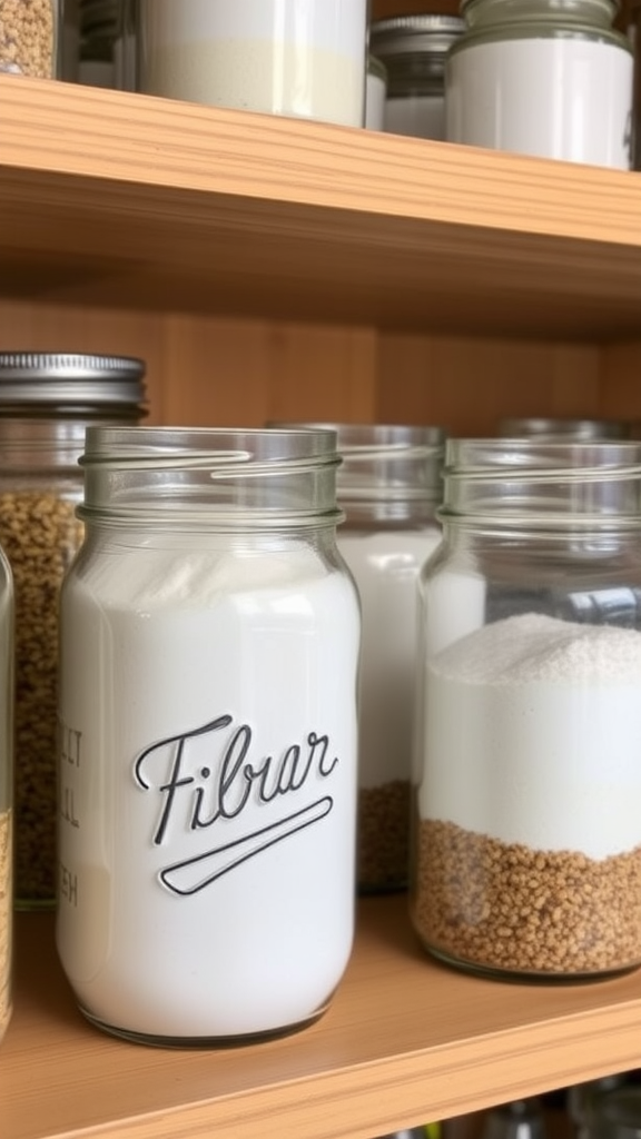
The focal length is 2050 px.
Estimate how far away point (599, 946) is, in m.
1.112
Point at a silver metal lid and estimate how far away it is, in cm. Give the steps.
Position in the image: (414, 35)
Edges: (370, 39), (464, 28)
Apparent size = √((464 − 370)² + (39 − 28)²) = 95 px
Physical size ≈ 6.0 cm
Depth = focal length × physical size / apparent size = 2050 × 6.0 / 95 = 129.5 cm
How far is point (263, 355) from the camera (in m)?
1.484
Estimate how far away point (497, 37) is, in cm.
112.2
